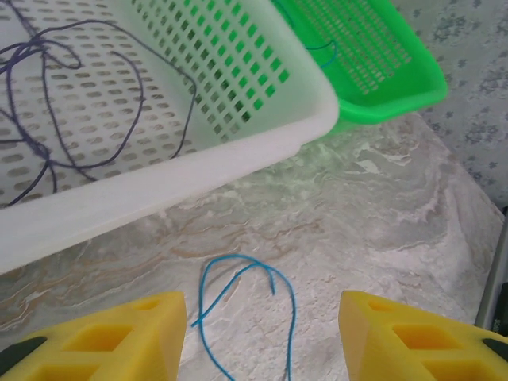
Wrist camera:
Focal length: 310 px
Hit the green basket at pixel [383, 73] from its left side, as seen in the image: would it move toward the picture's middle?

No

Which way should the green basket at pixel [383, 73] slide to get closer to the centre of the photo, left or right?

Left

